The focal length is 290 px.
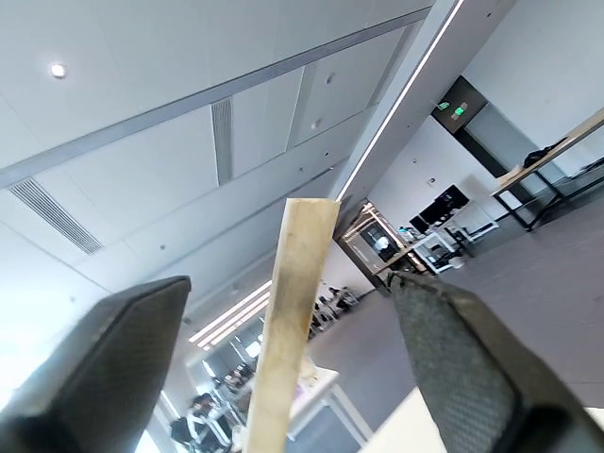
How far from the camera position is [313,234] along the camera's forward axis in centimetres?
10.8

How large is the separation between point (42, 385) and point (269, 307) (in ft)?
0.230

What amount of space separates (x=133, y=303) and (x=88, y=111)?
1.800m

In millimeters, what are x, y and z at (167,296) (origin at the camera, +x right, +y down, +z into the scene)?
(-37, 14, 80)

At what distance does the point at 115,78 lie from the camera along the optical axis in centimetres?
137.3

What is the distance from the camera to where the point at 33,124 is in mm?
1292

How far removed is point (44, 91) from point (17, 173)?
0.490 meters

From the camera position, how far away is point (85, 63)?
1247 mm

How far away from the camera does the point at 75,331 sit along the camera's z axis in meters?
0.064

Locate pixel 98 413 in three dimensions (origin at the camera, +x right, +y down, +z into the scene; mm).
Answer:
(-41, 34, 58)

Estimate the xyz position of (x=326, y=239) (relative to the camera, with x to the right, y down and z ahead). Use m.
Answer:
(0.010, -0.002, 0.108)

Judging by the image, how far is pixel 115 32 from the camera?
1.227 m

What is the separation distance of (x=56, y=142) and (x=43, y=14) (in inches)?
22.75

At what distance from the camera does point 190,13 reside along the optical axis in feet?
4.449

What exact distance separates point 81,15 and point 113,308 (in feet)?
5.304

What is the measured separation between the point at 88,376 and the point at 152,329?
0.017m

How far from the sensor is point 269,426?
0.125 m

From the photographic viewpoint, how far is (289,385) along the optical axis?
11.7 centimetres
